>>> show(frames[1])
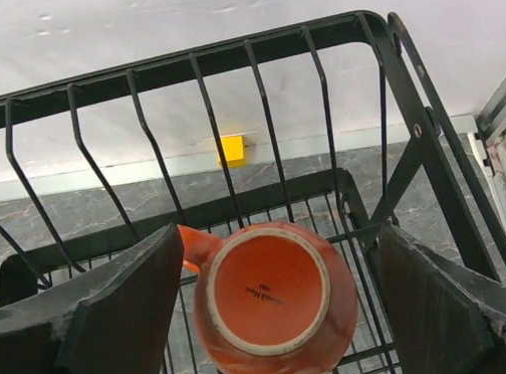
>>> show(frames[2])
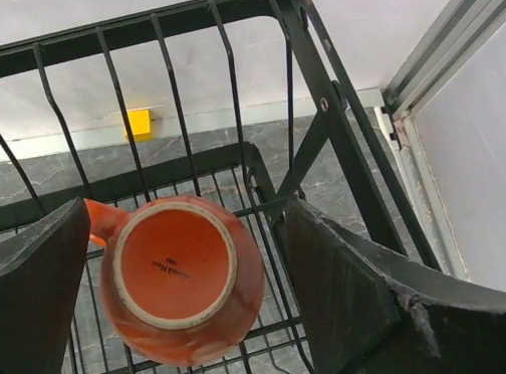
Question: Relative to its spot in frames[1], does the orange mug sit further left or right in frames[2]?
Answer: left

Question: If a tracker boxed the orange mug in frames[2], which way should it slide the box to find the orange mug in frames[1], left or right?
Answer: right

